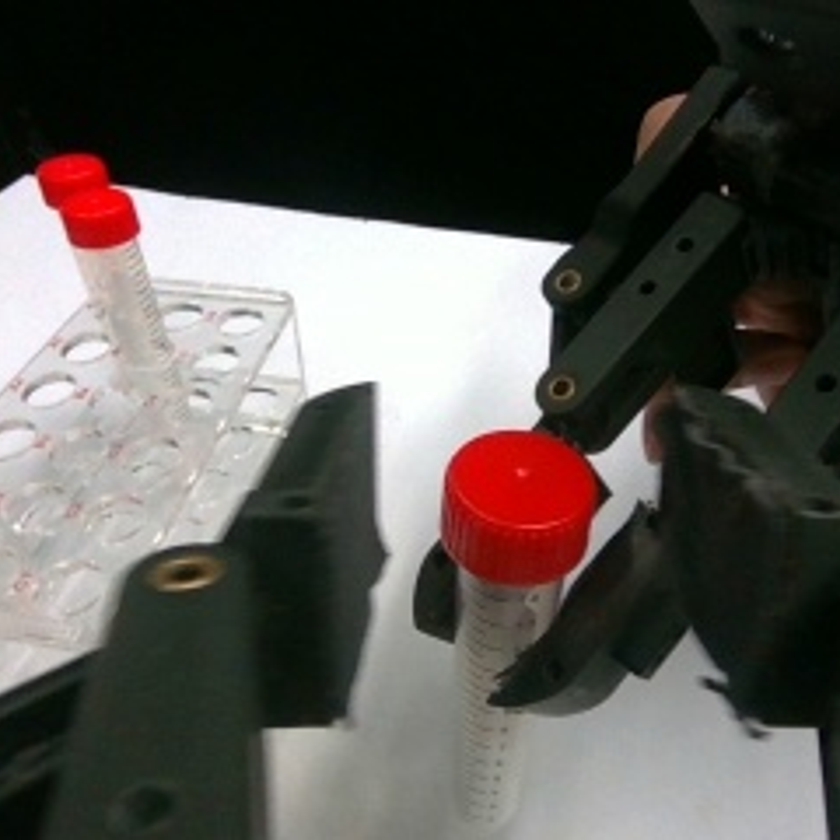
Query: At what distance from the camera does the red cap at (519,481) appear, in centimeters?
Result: Approx. 10.3 centimeters
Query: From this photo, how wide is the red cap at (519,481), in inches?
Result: Approx. 0.8 inches
